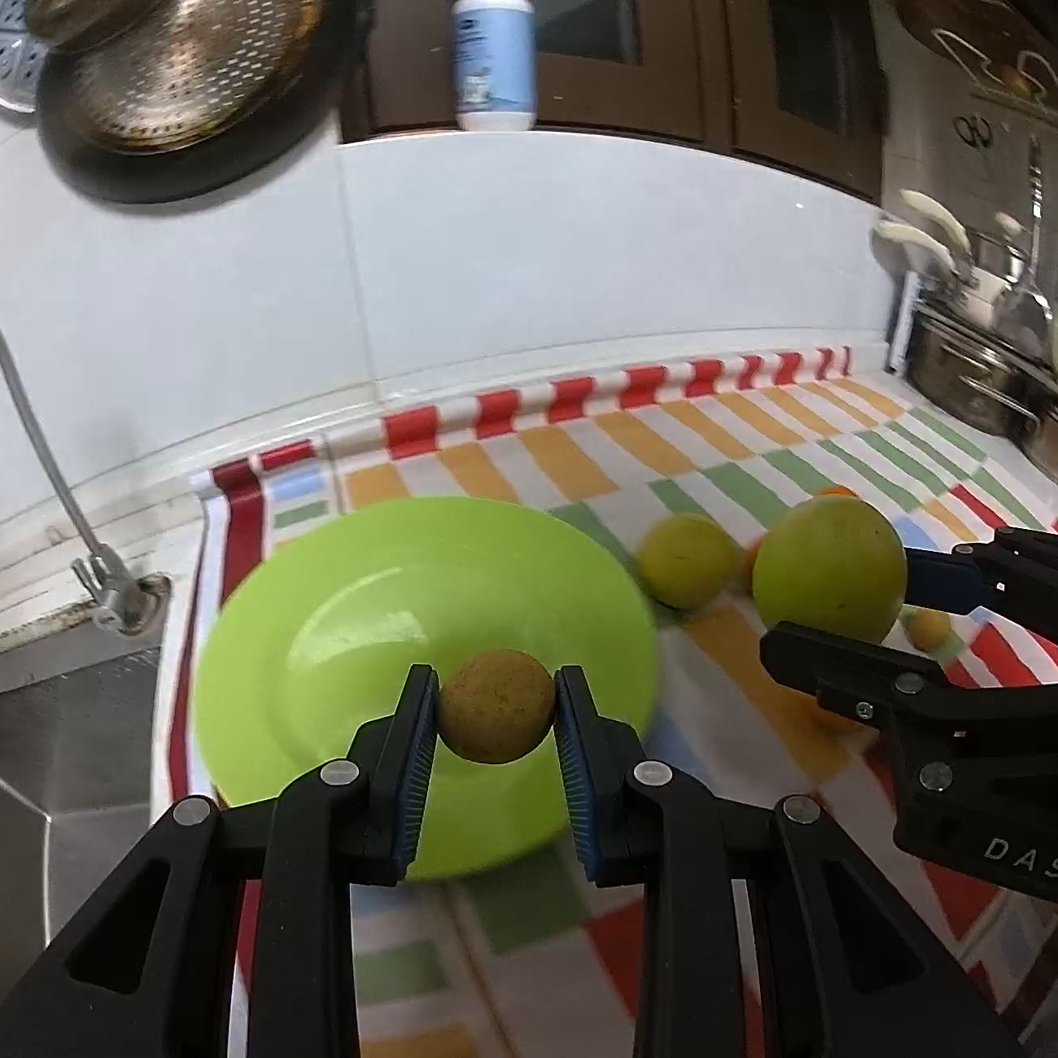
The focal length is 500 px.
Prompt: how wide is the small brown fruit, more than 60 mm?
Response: No.

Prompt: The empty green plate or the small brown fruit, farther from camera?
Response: The empty green plate.

